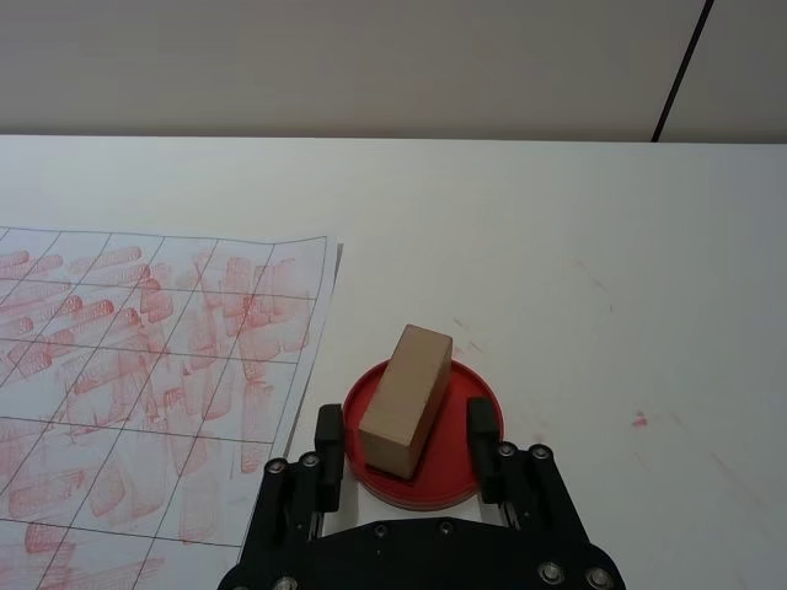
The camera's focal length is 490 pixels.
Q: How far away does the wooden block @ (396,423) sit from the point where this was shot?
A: 16.0 cm.
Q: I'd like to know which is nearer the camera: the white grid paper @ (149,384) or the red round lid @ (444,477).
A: The red round lid.
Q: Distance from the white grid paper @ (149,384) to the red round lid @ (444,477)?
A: 14.1 cm.
